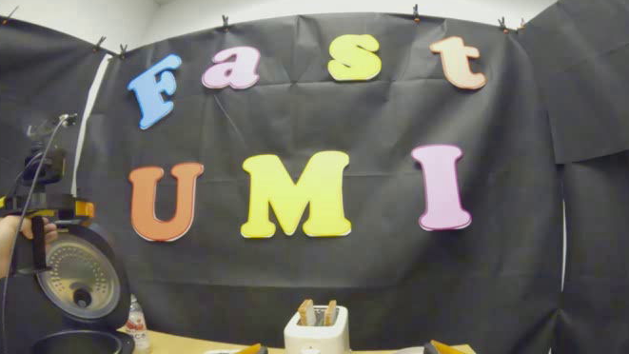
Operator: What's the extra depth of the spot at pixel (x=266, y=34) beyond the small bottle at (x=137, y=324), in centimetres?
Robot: Behind the small bottle at (x=137, y=324), at a greater camera distance, sits the spot at pixel (x=266, y=34), by 56.8 centimetres.
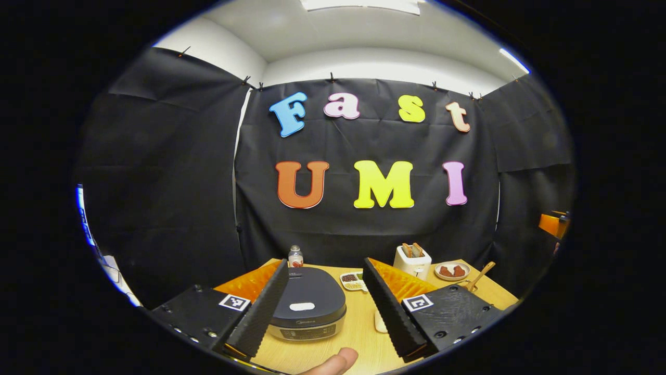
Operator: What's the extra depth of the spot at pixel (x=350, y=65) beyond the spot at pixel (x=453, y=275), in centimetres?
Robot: Behind the spot at pixel (x=453, y=275), at a greater camera distance, sits the spot at pixel (x=350, y=65), by 43.8 centimetres.
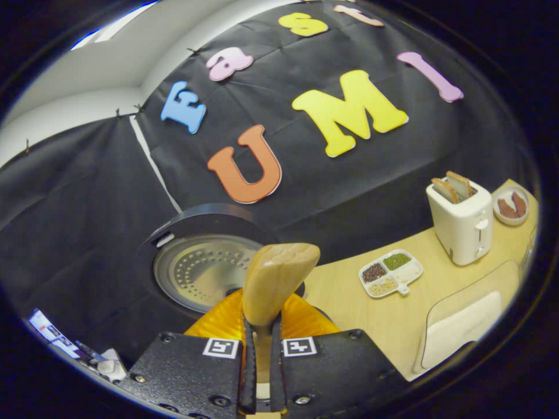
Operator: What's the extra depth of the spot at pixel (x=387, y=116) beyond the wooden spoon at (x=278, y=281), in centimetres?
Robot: Behind the wooden spoon at (x=278, y=281), at a greater camera distance, sits the spot at pixel (x=387, y=116), by 42.0 centimetres.
